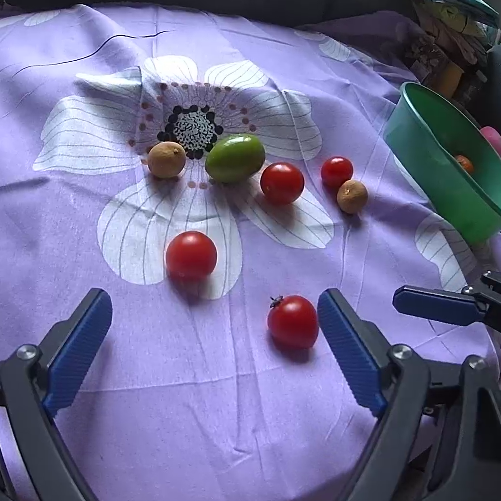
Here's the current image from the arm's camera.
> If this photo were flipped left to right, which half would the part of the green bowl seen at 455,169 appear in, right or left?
Left
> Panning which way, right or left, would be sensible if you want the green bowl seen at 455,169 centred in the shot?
Right
